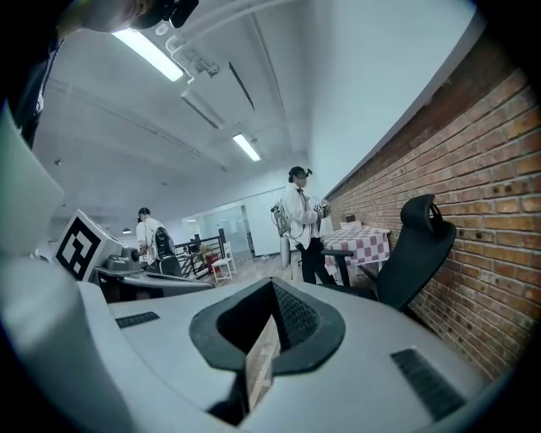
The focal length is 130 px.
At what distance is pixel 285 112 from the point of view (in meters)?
2.172

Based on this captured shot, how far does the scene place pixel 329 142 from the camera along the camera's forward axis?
161.6 centimetres

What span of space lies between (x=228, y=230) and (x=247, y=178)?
2054 millimetres

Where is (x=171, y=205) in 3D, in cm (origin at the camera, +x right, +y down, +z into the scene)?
(-436.4, -43.2, 466.5)

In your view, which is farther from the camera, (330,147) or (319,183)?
(319,183)

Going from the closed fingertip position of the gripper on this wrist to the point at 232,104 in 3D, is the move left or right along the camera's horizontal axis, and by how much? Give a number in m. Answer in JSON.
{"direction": "left", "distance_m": 0.577}

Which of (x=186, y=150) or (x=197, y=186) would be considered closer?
(x=186, y=150)

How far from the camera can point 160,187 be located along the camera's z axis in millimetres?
4124

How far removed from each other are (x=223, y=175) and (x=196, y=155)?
138.8 cm

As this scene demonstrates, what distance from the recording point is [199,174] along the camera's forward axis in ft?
14.429

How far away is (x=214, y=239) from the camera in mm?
4375

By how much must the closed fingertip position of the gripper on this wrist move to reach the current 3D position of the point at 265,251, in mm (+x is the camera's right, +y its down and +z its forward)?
(-235, 1171, 4062)

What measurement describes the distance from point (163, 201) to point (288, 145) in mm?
5661

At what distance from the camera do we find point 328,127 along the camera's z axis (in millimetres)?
1439

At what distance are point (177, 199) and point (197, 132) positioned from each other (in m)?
3.516

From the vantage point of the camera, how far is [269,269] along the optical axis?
2.927 meters

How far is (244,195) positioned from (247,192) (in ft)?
0.478

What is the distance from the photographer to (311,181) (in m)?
3.677

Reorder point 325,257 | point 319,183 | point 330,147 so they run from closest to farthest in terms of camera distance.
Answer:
point 325,257, point 330,147, point 319,183

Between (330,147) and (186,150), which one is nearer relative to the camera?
(330,147)

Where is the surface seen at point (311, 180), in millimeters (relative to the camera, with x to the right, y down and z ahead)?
(1180, -1039, 3676)

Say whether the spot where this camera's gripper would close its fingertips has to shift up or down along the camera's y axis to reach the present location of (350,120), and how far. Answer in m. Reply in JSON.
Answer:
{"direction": "up", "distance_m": 0.908}

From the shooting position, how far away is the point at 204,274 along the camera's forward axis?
3162 mm

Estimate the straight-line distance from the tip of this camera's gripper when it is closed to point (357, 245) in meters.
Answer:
1.178

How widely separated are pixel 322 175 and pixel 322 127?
1.154 metres

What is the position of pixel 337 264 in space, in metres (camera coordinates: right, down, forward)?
(0.561, 0.422, 0.986)

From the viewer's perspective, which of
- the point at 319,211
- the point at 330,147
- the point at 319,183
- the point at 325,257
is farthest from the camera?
the point at 319,183
